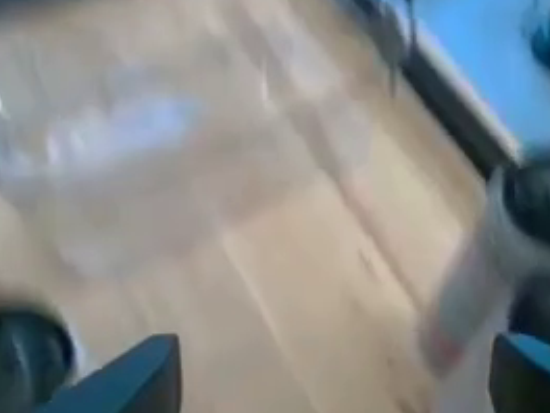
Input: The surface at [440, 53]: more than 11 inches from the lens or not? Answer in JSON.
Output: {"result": true}
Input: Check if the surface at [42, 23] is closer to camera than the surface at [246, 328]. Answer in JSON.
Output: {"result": false}
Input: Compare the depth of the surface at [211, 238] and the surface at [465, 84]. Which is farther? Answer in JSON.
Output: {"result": "surface at [465, 84]"}
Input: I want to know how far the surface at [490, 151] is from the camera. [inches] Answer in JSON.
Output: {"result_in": 18.6}
